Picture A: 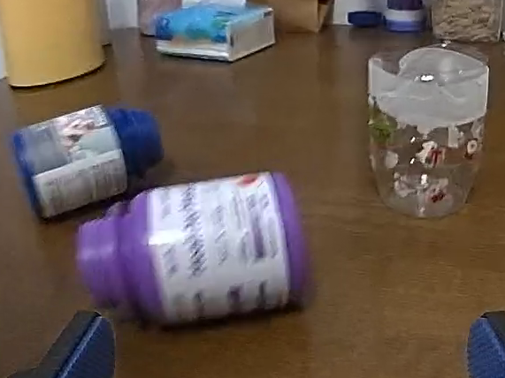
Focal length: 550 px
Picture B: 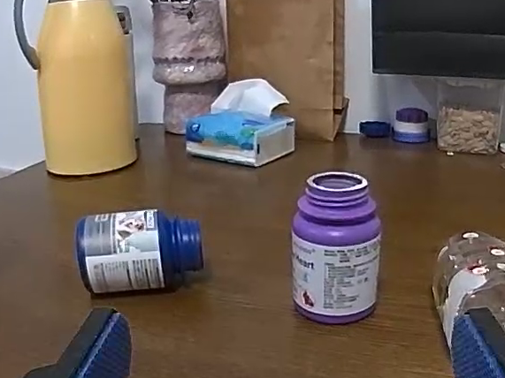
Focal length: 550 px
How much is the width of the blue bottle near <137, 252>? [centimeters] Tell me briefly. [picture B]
Roughly 6.3 cm.

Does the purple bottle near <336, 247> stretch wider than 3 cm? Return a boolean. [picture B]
true

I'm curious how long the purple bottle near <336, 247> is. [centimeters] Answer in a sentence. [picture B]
It's about 10.9 cm long.

